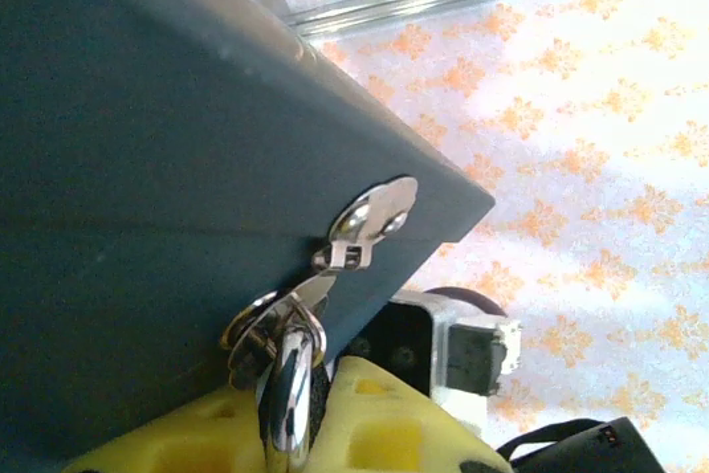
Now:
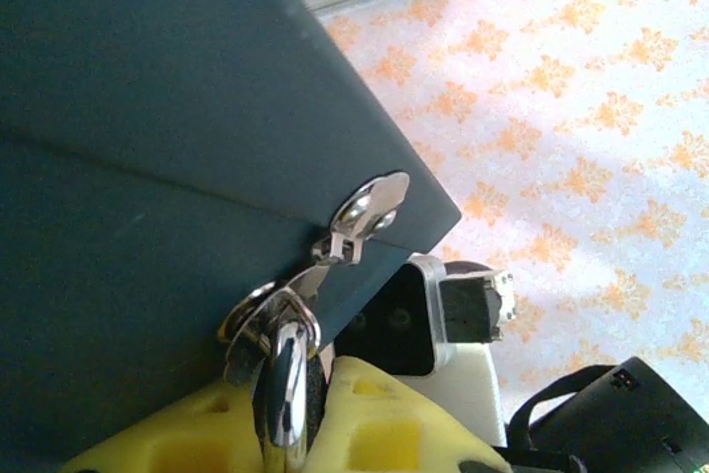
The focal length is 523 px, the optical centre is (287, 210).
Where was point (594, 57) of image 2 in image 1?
[675, 84]
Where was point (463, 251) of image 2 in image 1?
[513, 268]
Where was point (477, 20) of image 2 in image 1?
[553, 38]
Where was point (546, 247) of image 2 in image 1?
[602, 273]
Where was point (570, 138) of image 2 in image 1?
[640, 165]
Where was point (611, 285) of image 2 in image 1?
[670, 321]
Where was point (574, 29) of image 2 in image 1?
[656, 54]
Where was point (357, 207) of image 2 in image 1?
moved
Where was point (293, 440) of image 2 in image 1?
moved
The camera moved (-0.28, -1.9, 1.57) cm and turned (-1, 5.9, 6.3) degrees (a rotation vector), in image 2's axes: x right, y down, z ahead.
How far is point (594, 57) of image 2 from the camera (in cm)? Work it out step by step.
In image 1: (675, 84)
Lens distortion: small
Corrected for the turn = (675, 84) rotated by (1, -5.9, -6.3) degrees = (584, 46)
Shift in y = 46 − 57 = -11 px
Pixels from centre = 46 − 210 = -164 px
Depth = (focal length × move down − pixels from centre × move ahead) / shift = (523 × (-1.9) − (-164) × 1.57) / (-11) = (-993.7 − (-257.48)) / (-11) = -736.22 / (-11) = 66.9 cm
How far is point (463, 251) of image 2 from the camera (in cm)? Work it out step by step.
In image 1: (513, 268)
Lens distortion: small
Corrected for the turn = (513, 268) rotated by (1, -5.9, -6.3) degrees = (456, 235)
Shift in y = 235 − 251 = -16 px
Pixels from centre = 235 − 210 = 25 px
Depth = (focal length × move down − pixels from centre × move ahead) / shift = (523 × (-1.9) − 25 × 1.57) / (-16) = (-993.7 − 39.25) / (-16) = -1032.95 / (-16) = 64.6 cm
